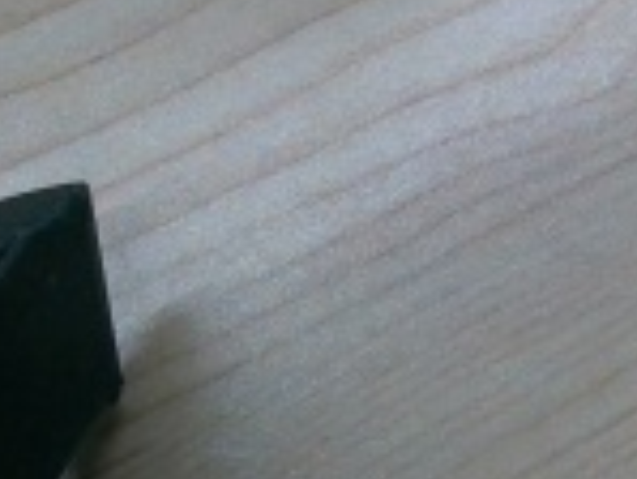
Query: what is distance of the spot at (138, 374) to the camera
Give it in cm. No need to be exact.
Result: 10 centimeters
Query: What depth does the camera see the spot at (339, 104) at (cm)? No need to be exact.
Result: 11 centimeters
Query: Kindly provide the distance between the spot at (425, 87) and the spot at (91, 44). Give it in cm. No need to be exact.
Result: 4 centimeters
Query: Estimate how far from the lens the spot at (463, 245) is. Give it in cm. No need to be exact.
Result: 10 centimeters
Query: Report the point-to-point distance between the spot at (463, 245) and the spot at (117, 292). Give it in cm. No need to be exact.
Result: 4 centimeters
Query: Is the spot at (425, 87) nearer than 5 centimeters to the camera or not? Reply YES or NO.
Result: NO
